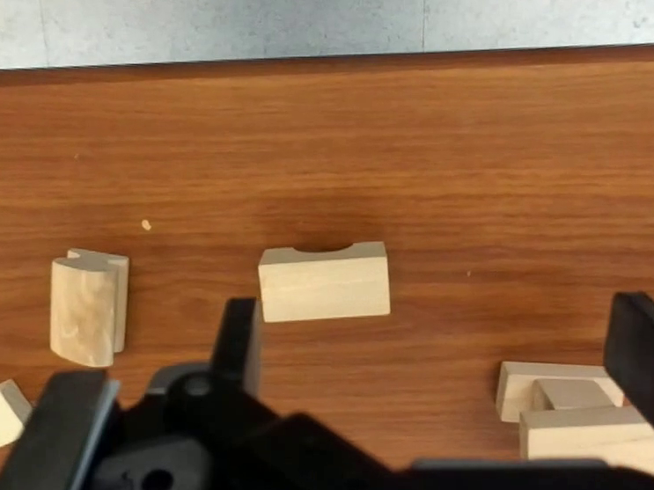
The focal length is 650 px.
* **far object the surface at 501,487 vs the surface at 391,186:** the surface at 391,186
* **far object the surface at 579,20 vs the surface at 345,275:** the surface at 579,20
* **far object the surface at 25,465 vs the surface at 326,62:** the surface at 326,62
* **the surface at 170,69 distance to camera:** 0.318 meters
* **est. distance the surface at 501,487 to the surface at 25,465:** 0.068 meters
